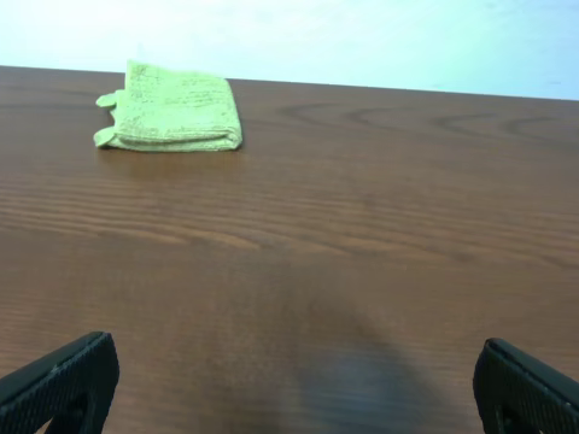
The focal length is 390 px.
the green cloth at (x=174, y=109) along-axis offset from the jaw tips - 37.4 centimeters
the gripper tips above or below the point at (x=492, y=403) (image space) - above
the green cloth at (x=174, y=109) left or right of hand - left
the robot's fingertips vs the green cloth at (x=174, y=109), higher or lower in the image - lower
